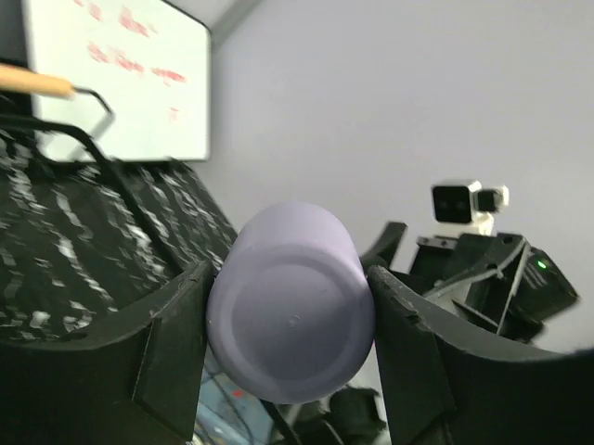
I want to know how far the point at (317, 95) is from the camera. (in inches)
Approx. 31.3in.
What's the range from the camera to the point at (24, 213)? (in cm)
Approx. 44.7cm.
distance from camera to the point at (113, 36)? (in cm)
Approx. 56.9cm.
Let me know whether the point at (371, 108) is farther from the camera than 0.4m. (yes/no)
Yes.
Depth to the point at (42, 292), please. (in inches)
Approx. 16.1in.
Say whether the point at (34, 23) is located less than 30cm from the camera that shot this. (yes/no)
No.
